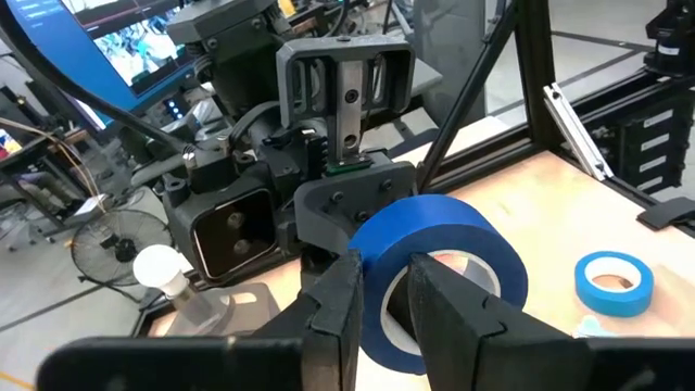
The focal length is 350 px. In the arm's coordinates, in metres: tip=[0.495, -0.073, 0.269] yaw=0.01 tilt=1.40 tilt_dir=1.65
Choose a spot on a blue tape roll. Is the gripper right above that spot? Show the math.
Blue tape roll: pixel (623, 303)
Where the gripper would land: (382, 260)
Offset right in the picture ≈ 0.153 m
Offset up in the picture ≈ 0.136 m, ignoring height (the point only appears below the landing spot because of the viewpoint)
Picture right, in the arm's axes = (cos(yaw), sin(yaw)) = (cos(0.01), sin(0.01)) = (1.000, 0.010)
Picture up, in the arm's axes = (-sin(yaw), cos(yaw)) = (-0.010, 1.000)
Move = offset right · picture right + offset up · picture up = 0.153 · (1.000, 0.010) + 0.136 · (-0.010, 1.000) = (0.152, 0.138) m
New position = tip + move = (0.495, -0.073) + (0.152, 0.138) = (0.647, 0.065) m
Length of the move = √(0.152² + 0.138²) = 0.205 m
Lined up (within 0.02 m)? 0.205 ≥ 0.02, so no
